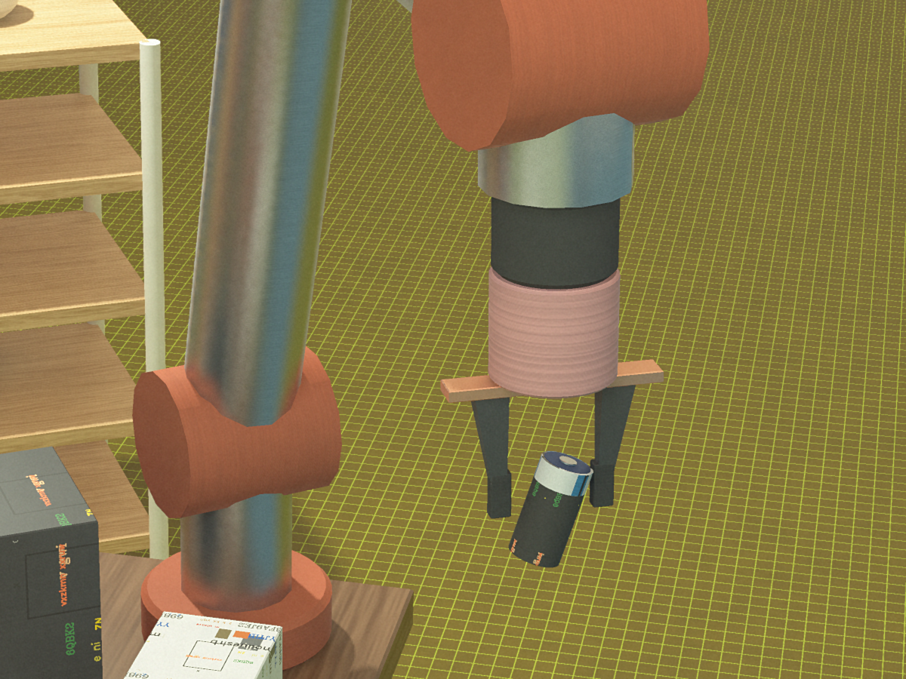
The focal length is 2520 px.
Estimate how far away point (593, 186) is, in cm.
111.5
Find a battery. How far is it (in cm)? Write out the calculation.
Pixel: (550, 509)
Opposite edges: (531, 562), (570, 455)
Size in pixels = sqrt((570 - 531)^2 + (562 - 455)^2) = 114 px
Physical size ≈ 5.4 cm
Depth = focal length * physical size / size in pixels = 2520 * 5.4 / 114 = 119.4 cm
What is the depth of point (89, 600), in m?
1.436
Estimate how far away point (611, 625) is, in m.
2.966
